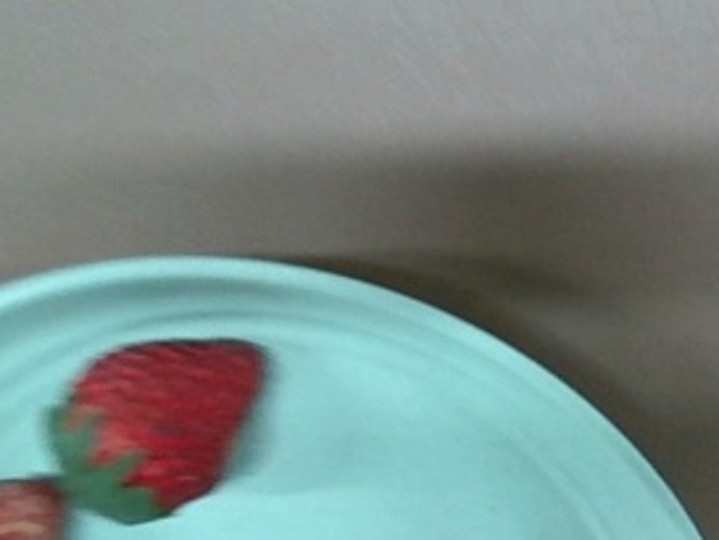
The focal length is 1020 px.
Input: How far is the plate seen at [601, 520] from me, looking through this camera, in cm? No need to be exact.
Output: The camera is 19 centimeters from the plate seen at [601, 520].
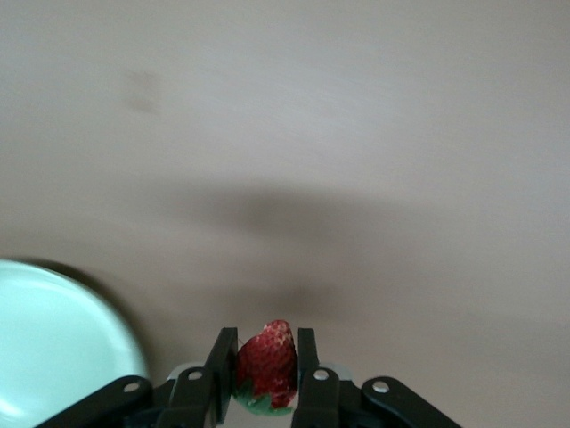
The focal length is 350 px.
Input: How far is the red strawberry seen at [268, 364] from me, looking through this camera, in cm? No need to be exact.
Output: The camera is 14 centimeters from the red strawberry seen at [268, 364].
